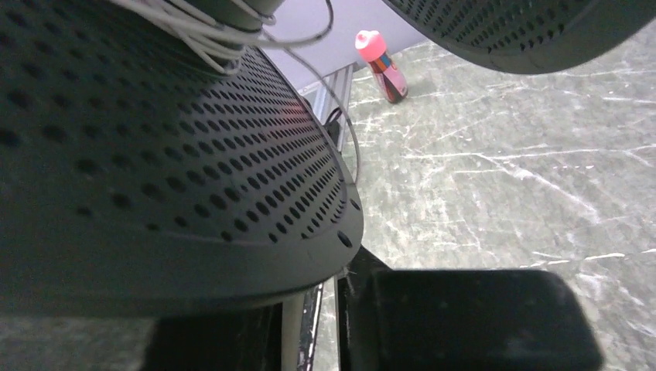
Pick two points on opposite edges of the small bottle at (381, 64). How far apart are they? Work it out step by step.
Actual size ≈ 13.5 cm
Edge pixels: (362, 31), (402, 98)
Size in pixels = √((402 − 362)² + (98 − 31)²) = 78 px
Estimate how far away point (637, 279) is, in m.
0.28
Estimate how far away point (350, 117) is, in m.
0.65
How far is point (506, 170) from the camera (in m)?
0.40
